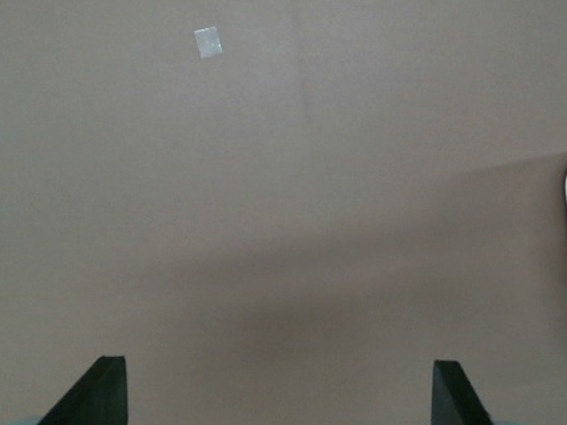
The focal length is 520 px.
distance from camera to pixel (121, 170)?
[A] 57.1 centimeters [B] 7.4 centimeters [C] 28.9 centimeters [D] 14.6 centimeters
A
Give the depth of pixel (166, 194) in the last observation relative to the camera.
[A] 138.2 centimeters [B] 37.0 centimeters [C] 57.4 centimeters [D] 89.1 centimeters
C
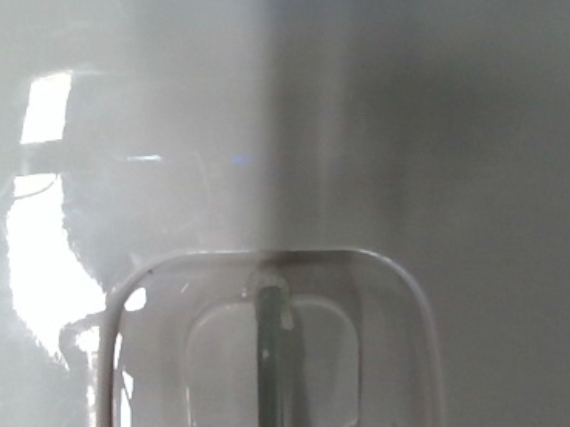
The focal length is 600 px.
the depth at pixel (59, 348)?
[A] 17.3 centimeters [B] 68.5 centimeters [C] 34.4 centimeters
A
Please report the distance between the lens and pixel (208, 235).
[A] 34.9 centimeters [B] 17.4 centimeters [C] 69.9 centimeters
B
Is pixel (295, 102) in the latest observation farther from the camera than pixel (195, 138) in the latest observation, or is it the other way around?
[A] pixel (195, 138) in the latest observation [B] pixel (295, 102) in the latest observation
B
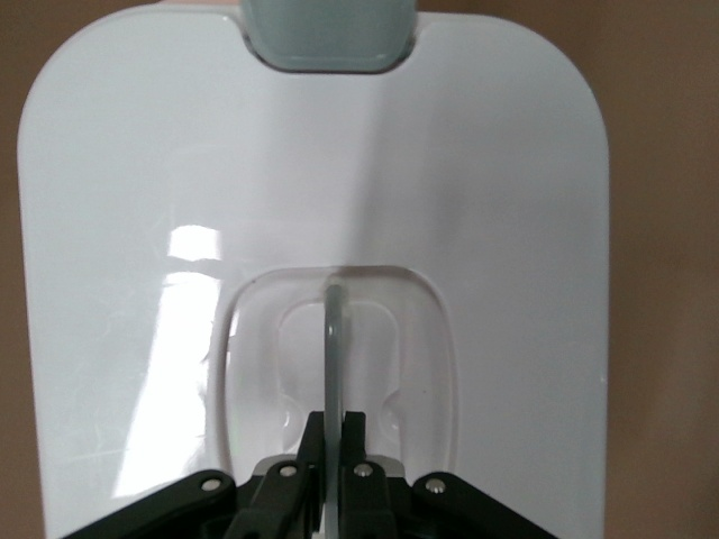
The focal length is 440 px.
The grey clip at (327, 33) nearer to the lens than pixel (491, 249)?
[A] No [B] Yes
B
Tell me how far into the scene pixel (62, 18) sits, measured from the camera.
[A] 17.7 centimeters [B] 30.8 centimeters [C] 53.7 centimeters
B
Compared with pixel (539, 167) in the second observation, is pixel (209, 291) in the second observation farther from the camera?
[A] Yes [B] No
B
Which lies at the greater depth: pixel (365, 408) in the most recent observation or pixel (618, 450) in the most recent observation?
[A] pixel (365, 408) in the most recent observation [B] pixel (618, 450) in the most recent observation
B
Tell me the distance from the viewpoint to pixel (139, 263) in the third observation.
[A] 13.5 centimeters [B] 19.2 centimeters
B
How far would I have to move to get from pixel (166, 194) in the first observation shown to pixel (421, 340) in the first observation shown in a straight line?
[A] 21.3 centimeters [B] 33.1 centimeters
B
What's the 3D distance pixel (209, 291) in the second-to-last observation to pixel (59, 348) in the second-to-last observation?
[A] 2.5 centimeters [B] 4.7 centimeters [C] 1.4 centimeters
B
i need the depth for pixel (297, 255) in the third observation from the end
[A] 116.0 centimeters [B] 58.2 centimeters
B
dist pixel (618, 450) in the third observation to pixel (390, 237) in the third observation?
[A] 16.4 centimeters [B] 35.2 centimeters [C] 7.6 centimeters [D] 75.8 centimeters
B
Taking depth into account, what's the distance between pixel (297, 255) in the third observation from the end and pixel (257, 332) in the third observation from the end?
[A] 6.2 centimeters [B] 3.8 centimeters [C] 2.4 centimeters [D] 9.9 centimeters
D
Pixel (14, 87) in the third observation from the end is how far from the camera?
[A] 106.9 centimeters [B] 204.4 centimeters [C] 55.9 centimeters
C
